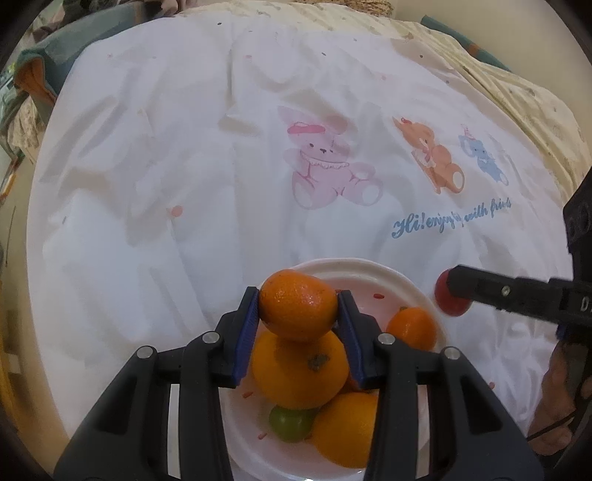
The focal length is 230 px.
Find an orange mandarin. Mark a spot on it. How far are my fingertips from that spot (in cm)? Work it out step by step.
Where the fingertips would meet: pixel (296, 297), depth ≈ 13.1 cm
Orange mandarin: pixel (298, 303), depth ≈ 10.0 cm
Forward = object depth - fingertip depth = 10.0 - 13.1 = -3.1 cm
Right of the fingertips ≈ 0.1 cm
Down from the fingertips ≈ -0.5 cm
Straight-line distance = sqrt(forward^2 + right^2 + down^2) = sqrt((-3.1)^2 + 0.1^2 + (-0.5)^2) = 3.1 cm
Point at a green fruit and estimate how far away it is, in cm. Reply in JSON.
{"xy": [291, 421], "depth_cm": 11.6}
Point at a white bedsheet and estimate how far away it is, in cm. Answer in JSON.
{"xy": [185, 165], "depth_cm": 19.2}
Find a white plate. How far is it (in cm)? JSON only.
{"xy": [367, 271], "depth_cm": 17.7}
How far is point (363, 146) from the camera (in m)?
0.251
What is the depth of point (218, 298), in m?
0.154
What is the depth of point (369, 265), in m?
0.176
